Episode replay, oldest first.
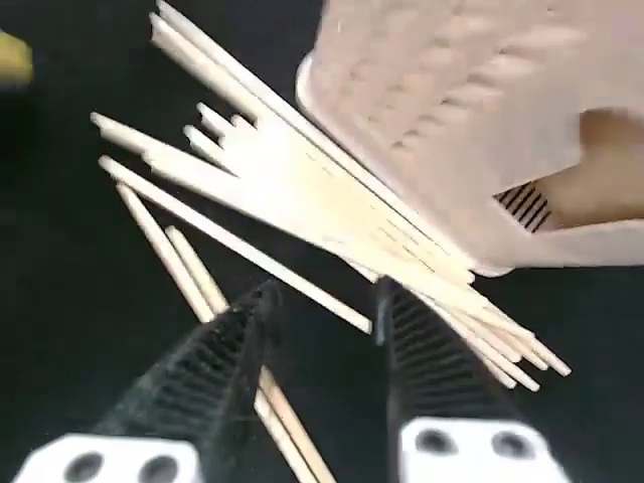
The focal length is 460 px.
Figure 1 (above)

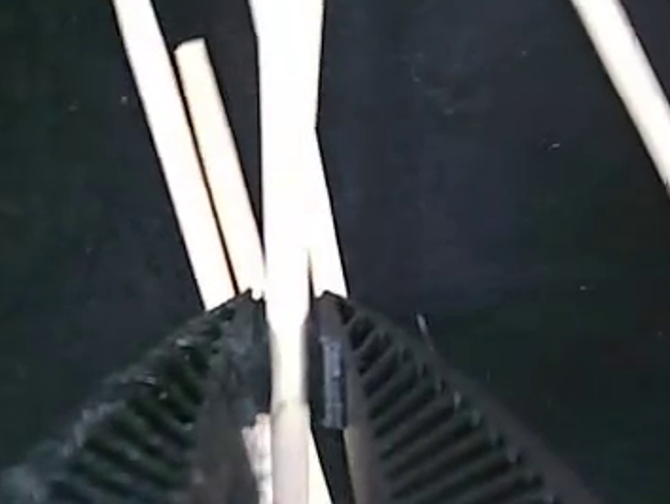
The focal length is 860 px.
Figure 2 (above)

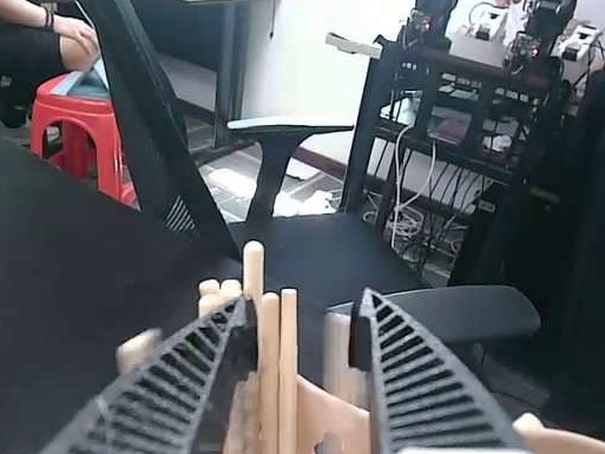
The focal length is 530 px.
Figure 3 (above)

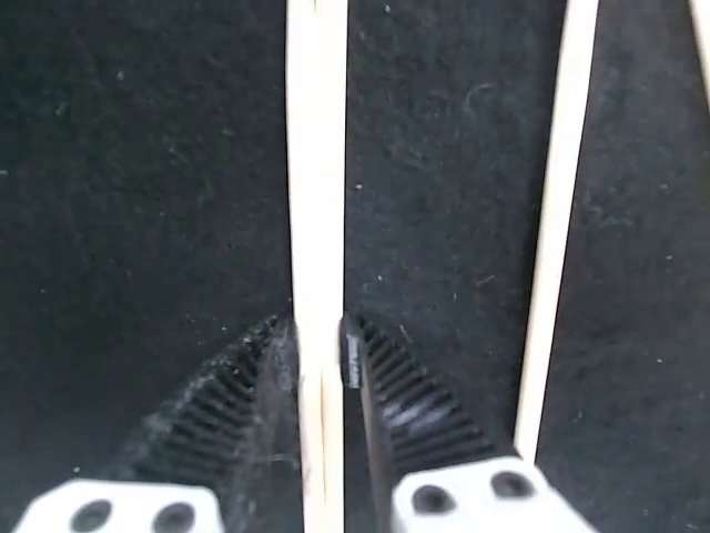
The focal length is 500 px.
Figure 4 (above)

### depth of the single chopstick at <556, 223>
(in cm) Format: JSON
{"answer_cm": 11.7}

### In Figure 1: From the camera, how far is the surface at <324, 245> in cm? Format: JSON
{"answer_cm": 21.6}

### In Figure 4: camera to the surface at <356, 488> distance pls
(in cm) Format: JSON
{"answer_cm": 14.0}

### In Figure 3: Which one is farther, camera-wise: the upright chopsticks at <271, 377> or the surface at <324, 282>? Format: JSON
{"answer": "surface at <324, 282>"}

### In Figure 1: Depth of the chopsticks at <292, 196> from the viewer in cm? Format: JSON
{"answer_cm": 21.6}

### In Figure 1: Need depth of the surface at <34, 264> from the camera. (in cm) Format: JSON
{"answer_cm": 19.6}

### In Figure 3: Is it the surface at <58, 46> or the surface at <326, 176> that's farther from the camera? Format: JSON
{"answer": "surface at <326, 176>"}

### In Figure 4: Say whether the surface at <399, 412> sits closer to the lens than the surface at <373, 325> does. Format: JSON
{"answer": true}

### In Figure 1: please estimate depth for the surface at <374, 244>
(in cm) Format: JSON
{"answer_cm": 22.0}

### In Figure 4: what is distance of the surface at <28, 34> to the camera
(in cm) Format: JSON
{"answer_cm": 9.9}

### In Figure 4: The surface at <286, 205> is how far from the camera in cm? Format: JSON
{"answer_cm": 11.3}

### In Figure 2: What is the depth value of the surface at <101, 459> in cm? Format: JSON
{"answer_cm": 9.8}

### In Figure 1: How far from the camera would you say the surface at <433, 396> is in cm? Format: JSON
{"answer_cm": 8.8}

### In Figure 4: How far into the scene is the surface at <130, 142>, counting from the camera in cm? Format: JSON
{"answer_cm": 10.7}

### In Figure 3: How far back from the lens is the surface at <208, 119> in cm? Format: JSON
{"answer_cm": 196.7}

